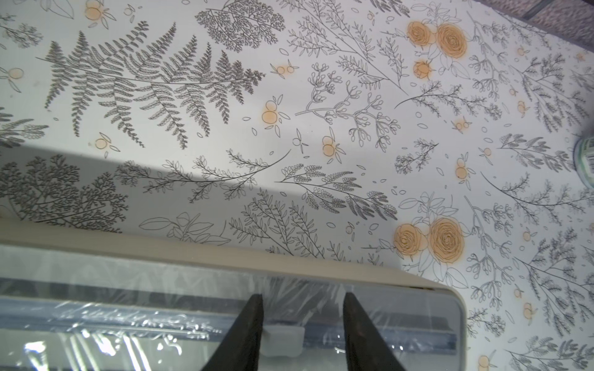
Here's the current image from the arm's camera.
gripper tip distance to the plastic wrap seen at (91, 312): 9.4 cm
